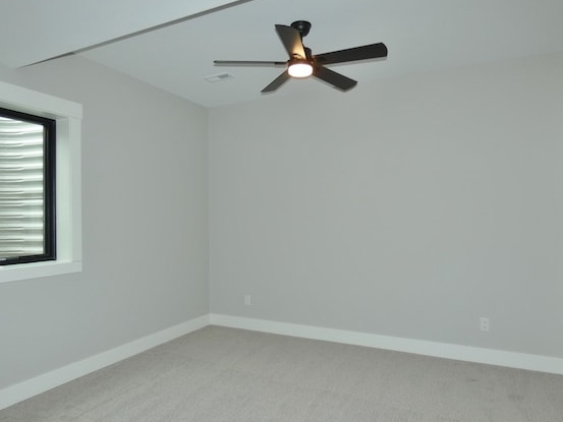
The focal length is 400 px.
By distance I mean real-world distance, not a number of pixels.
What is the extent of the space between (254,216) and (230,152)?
82 centimetres

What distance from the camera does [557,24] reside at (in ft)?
9.24

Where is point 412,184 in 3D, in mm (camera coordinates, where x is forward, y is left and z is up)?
(3779, -1243, 250)

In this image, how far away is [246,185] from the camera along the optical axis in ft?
15.1

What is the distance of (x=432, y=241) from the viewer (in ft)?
12.1

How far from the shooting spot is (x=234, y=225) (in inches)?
183

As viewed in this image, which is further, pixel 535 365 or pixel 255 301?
pixel 255 301

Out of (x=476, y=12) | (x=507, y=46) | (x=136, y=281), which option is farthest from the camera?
(x=136, y=281)

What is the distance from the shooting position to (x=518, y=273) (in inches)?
133

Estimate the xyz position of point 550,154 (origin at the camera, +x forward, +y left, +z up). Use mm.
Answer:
(3289, -2204, 467)

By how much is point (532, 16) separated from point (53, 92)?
3.51 meters

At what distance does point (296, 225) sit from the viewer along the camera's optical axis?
4.33 metres

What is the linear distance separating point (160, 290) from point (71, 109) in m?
1.92

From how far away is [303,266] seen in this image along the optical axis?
14.1 feet

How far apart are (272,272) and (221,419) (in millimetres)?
2054

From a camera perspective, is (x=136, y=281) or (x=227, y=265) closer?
(x=136, y=281)

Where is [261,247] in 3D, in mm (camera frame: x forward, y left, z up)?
(4506, 233, -417)

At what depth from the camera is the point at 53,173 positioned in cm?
319

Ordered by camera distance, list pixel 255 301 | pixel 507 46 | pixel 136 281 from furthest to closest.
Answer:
pixel 255 301 > pixel 136 281 > pixel 507 46

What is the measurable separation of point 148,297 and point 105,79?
2076 mm

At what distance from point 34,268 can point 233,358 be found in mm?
1801

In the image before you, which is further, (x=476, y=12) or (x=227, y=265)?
(x=227, y=265)

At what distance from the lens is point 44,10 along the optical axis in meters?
2.08
